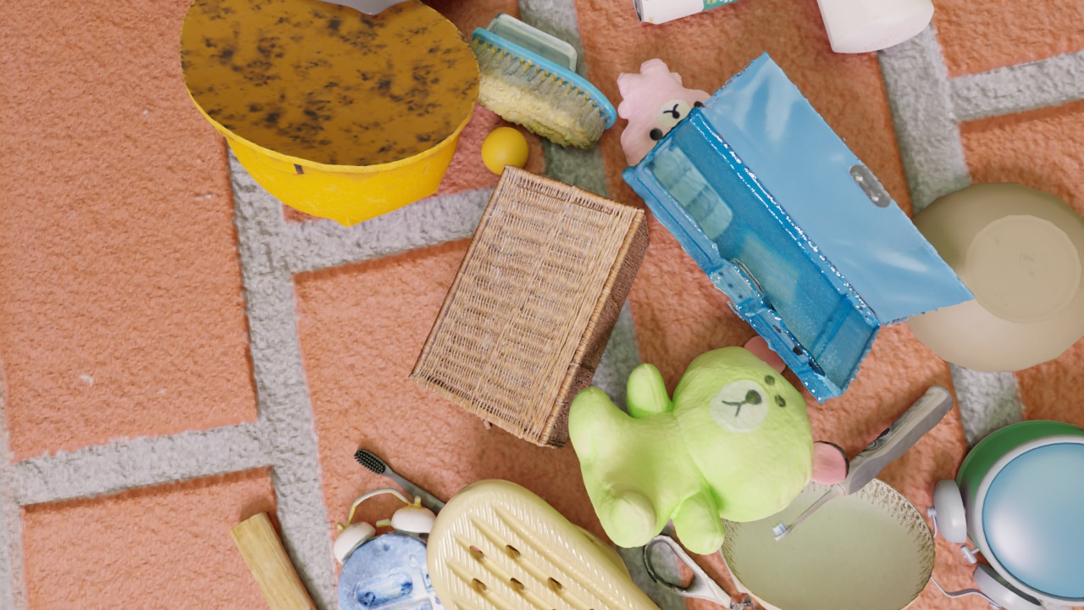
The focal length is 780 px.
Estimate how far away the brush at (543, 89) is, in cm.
65.2
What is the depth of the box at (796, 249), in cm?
55.3
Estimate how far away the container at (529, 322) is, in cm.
60.3
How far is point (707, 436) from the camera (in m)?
0.52
